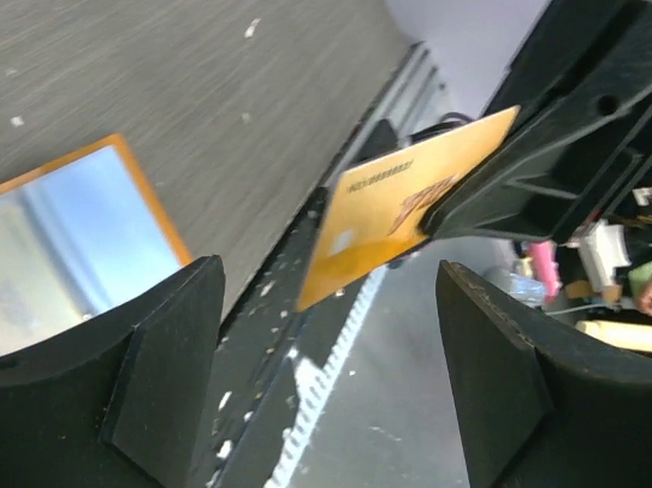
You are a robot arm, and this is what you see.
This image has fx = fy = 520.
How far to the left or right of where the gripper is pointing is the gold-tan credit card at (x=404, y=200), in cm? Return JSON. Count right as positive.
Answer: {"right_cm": 2.4}
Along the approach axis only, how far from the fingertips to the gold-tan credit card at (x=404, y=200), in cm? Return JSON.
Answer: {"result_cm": 2.1}
